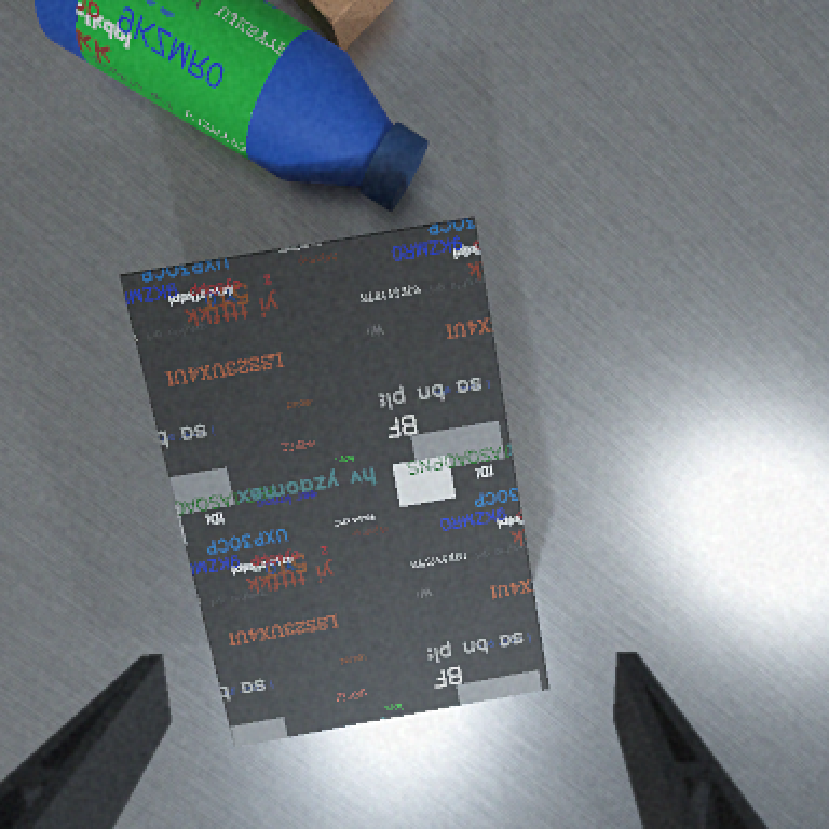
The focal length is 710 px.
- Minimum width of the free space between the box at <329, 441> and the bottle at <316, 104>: 1.1 cm
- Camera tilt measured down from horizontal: 81°
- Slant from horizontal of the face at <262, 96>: 14°
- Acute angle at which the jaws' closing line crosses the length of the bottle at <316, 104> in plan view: 31°
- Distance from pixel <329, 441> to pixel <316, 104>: 11.6 cm
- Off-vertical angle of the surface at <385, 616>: 90°
